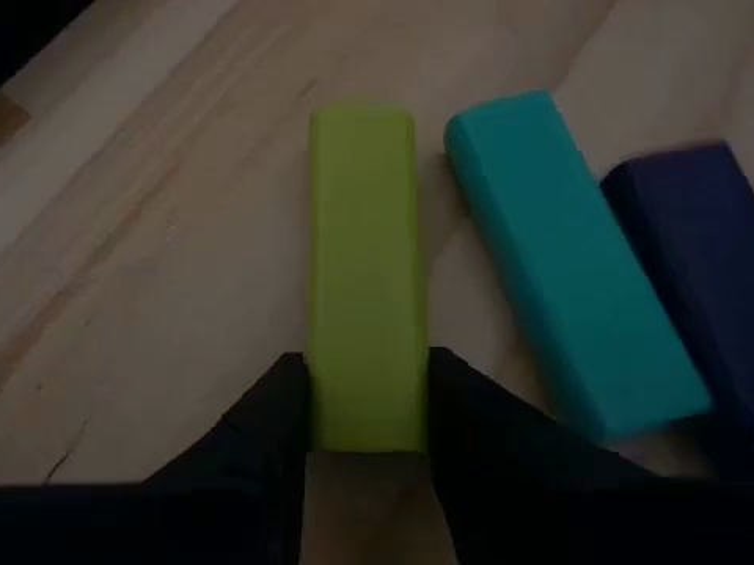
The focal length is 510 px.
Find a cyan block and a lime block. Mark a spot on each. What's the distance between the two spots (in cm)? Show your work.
Cyan block: at (569, 283), depth ~ 9.4 cm
Lime block: at (363, 275), depth ~ 9.9 cm
Difference in the image plane ~ 3.8 cm
Depth difference = 9.9 - 9.4 = 0.5 cm
Total distance = sqrt(difference in the image plane**2 + depth difference**2) = sqrt(3.8**2 + 0.5**2) = 3.8 cm
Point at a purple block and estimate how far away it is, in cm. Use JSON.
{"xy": [702, 269], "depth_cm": 9.3}
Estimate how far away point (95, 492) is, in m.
0.04
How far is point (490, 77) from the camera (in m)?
0.12
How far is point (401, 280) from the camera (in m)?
0.10
